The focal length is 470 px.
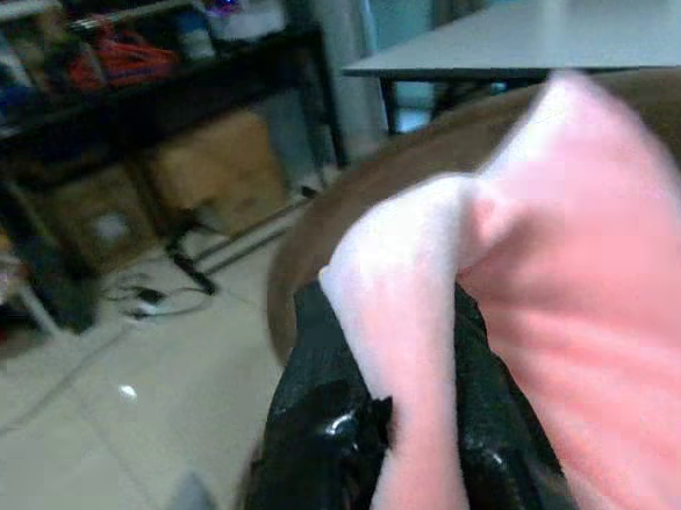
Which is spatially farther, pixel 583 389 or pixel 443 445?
pixel 583 389

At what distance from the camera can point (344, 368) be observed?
6.2cm

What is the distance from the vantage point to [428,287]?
63 mm

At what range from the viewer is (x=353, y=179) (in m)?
0.68

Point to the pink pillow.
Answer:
[529,278]

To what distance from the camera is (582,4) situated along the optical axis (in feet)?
3.07

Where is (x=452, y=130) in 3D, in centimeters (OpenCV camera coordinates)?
(15.8, -17.4, 66.1)

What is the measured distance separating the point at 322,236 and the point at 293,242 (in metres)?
0.05

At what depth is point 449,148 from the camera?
0.65 meters

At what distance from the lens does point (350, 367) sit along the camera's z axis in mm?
62

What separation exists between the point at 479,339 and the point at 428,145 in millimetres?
630

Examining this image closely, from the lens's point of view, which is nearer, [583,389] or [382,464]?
[382,464]

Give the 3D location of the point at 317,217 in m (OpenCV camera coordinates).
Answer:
(-0.031, -0.053, 0.674)

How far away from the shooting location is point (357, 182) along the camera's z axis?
673 mm

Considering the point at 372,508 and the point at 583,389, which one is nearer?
the point at 372,508

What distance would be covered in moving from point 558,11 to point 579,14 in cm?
4.1

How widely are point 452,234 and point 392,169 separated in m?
0.60

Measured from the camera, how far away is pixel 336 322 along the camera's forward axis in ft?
0.22
